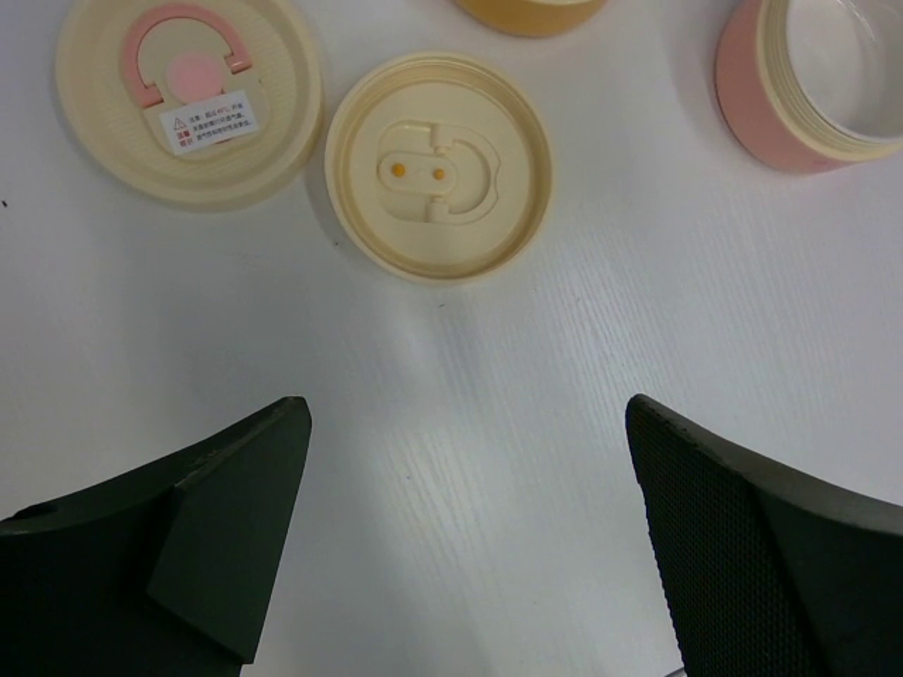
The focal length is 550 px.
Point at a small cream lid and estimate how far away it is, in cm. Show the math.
Position in the image: (440, 155)
Edge pixels: (387, 65), (489, 270)
Apparent size = √((489 − 387)² + (270 − 65)²) = 229 px
Actual size ≈ 11.3 cm
Depth = focal length × actual size / apparent size = 550 × 11.3 / 229 = 27.1 cm
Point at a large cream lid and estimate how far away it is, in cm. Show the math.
Position in the image: (158, 76)
Edge pixels: (62, 105), (322, 105)
Apparent size = 322 − 62 = 260 px
Actual size ≈ 11.2 cm
Depth = focal length × actual size / apparent size = 550 × 11.2 / 260 = 23.7 cm
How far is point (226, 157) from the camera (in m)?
0.256
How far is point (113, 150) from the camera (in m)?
0.247
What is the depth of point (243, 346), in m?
0.273
